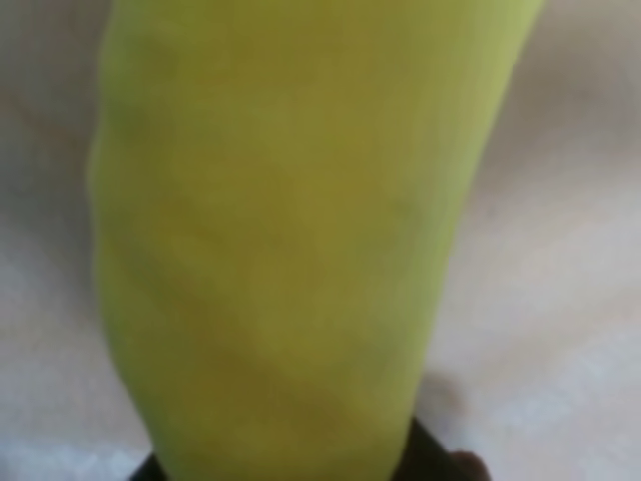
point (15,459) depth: 13 centimeters.
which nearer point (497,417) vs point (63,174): Point (63,174).
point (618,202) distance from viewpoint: 12 centimeters.
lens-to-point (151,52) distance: 9 centimeters.
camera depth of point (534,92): 11 centimeters.
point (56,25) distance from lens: 10 centimeters.
